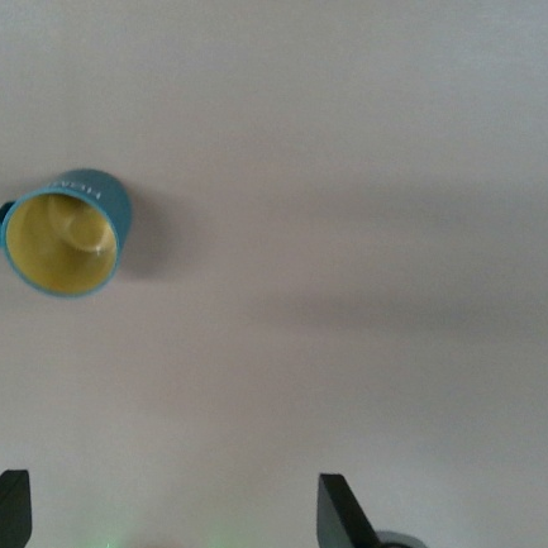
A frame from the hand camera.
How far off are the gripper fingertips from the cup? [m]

0.329 m.

